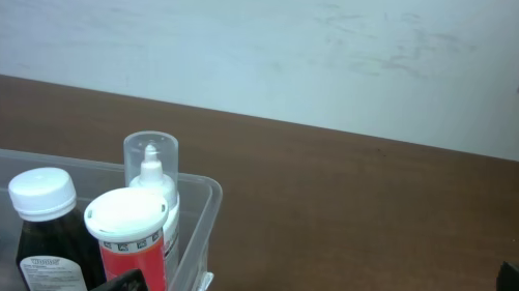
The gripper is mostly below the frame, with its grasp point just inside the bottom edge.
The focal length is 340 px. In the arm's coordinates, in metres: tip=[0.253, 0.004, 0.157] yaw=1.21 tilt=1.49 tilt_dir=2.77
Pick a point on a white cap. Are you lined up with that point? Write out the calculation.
White cap: at (40, 187)
Spot straight below the gripper: below the picture
Gap right in the picture ≈ -0.148 m
Gap up in the picture ≈ 0.094 m
Picture right, in the arm's axes = (cos(yaw), sin(yaw)) = (cos(1.21), sin(1.21)) = (0.353, 0.936)
Picture up, in the arm's axes = (-sin(yaw), cos(yaw)) = (-0.936, 0.353)
Move = gap right * picture right + gap up * picture up = -0.148 * (0.353, 0.936) + 0.094 * (-0.936, 0.353) = (-0.140, -0.105) m
New position = tip + move = (0.253, 0.004) + (-0.140, -0.105) = (0.113, -0.101) m
Length of the move = sqrt((-0.140)^2 + (-0.105)^2) = 0.175 m
Lined up (within 0.02 m)? 0.175 >= 0.02, so no
